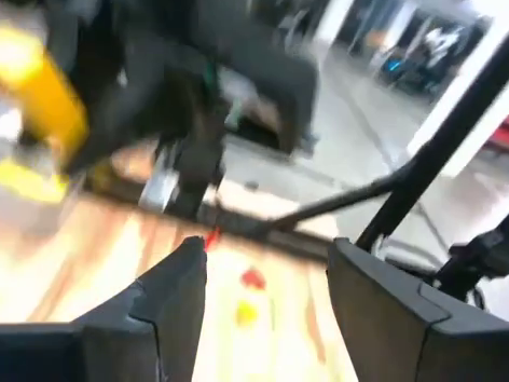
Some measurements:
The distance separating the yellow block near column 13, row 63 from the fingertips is 12.2 centimeters.
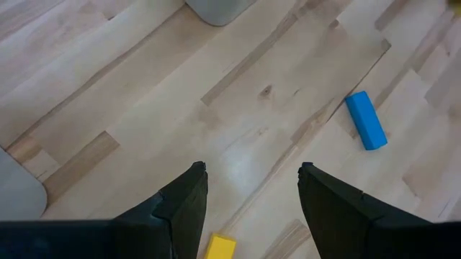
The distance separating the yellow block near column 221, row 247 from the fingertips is 16.3 centimeters.
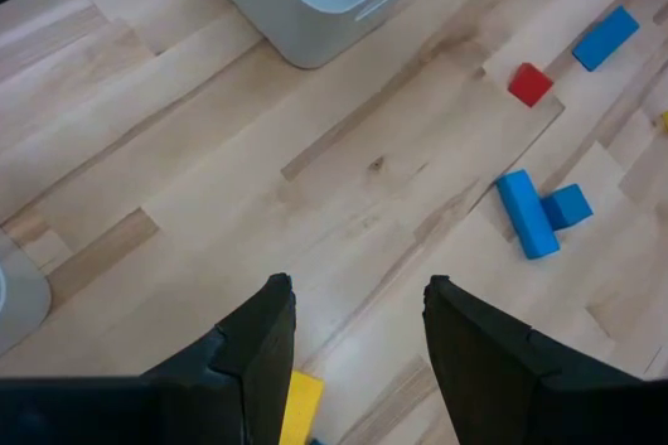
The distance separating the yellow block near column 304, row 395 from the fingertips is 19.2 centimeters.
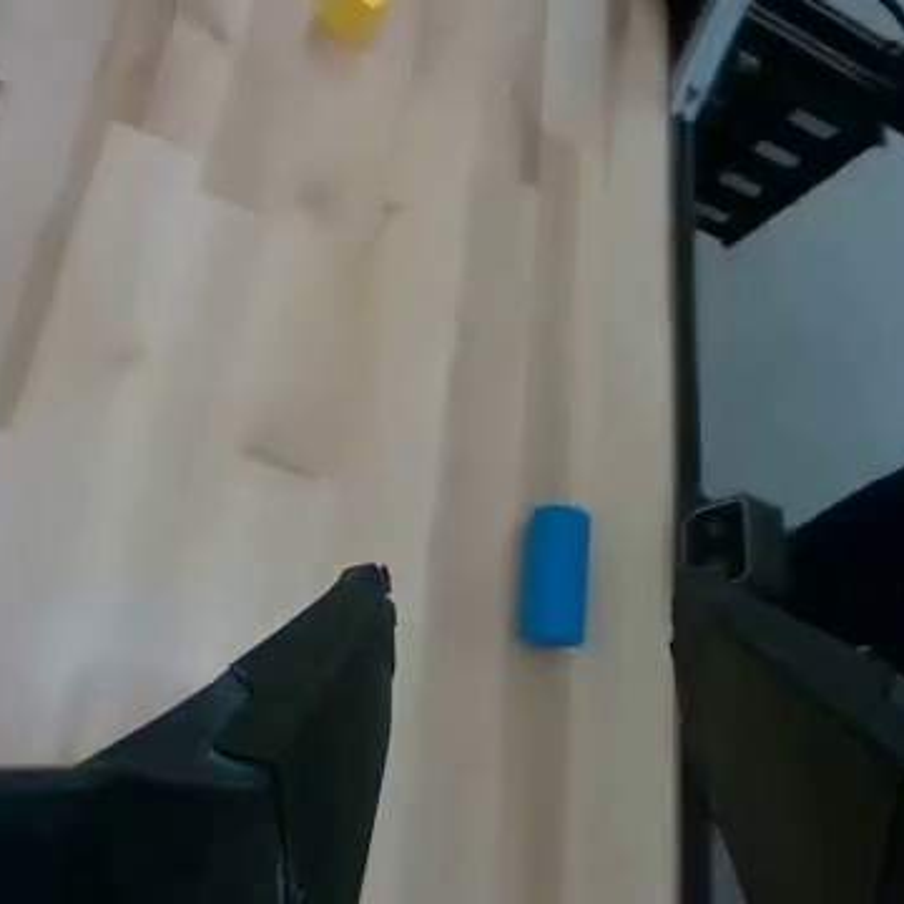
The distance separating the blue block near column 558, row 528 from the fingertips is 26.8 centimeters.
